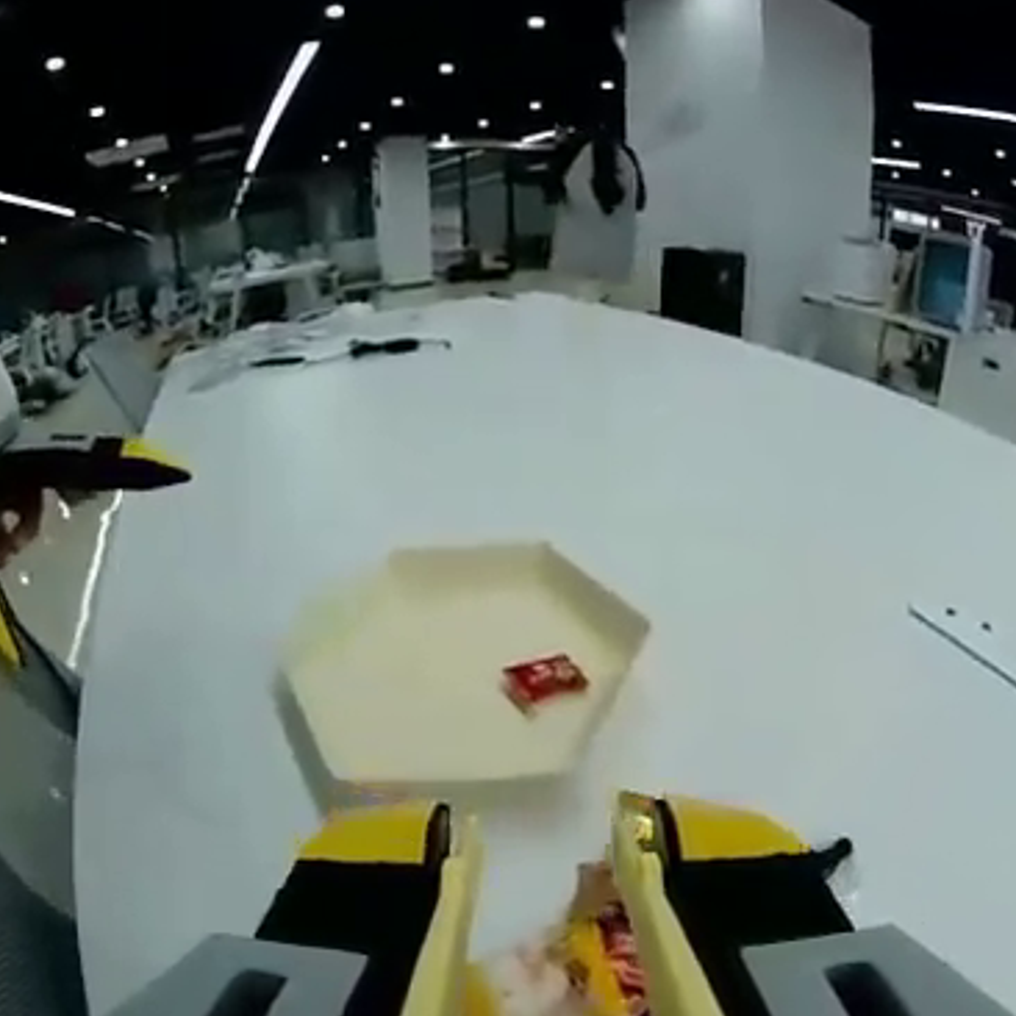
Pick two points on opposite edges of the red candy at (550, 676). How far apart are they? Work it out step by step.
Real size ≈ 4.1 cm
Edges: (509, 693), (576, 666)
Apparent size = √((576 − 509)² + (693 − 666)²) = 72 px
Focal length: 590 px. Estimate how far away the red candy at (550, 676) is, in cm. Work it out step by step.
Distance = focal length × real size ÷ apparent size = 590 × 4.1 ÷ 72 = 33.6 cm
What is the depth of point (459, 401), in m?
0.810
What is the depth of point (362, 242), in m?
5.300
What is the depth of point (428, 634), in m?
0.377
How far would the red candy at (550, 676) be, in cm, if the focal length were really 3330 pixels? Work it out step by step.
Distance = focal length × real size ÷ apparent size = 3330 × 4.1 ÷ 72 = 189.6 cm
